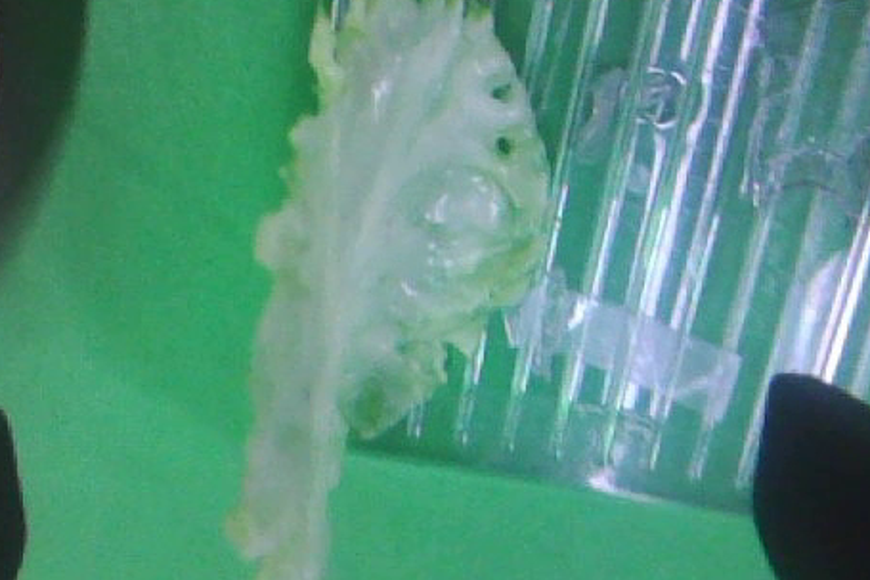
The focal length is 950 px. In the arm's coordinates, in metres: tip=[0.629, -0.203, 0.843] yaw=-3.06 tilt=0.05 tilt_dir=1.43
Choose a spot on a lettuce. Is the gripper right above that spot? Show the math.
Lettuce: pixel (406, 232)
Going straight down, the gripper lands at: (368, 235)
Gap right in the image ≈ 0.008 m
Gap up in the image ≈ -0.006 m
Image right, in the arm's axes = (cos(yaw), sin(yaw)) = (cos(-3.06), sin(-3.06)) = (-0.997, -0.082)
Image up, in the arm's axes = (-sin(yaw), cos(yaw)) = (0.082, -0.997)
Move = gap right × image right + gap up × image up = 0.008 × (-0.997, -0.082) + (-0.006) × (0.082, -0.997) = (-0.008, 0.005) m
New position = tip + move = (0.629, -0.203) + (-0.008, 0.005) = (0.621, -0.198) m
Distance to move = √((-0.008)² + 0.005²) = 0.009 m
Lined up (within 0.02 m)? 0.009 < 0.02, so yes
